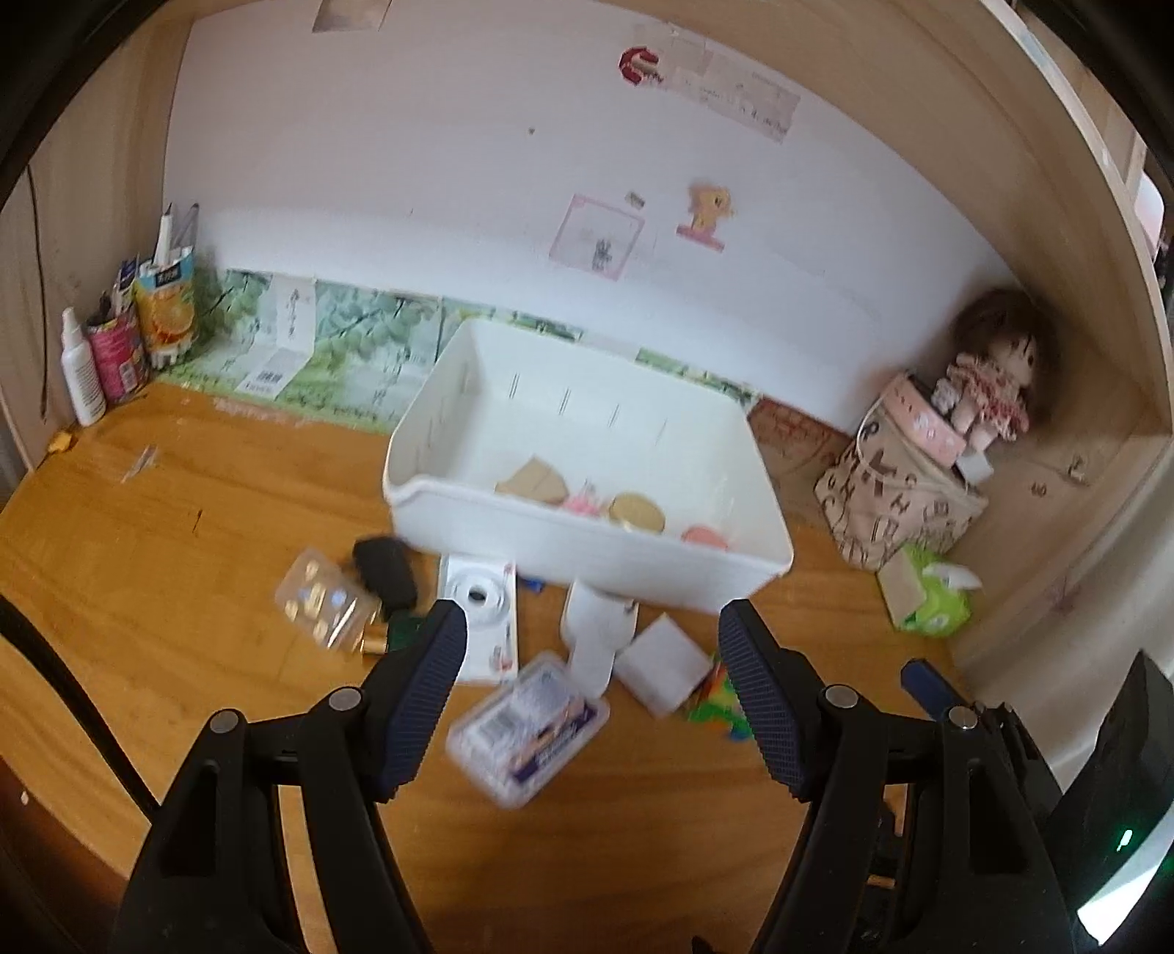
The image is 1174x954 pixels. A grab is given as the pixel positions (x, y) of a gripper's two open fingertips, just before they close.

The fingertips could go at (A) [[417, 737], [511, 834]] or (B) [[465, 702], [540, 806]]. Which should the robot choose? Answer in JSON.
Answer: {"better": "B", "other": "slips"}

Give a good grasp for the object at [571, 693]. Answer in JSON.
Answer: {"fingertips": [[481, 690], [569, 779]]}

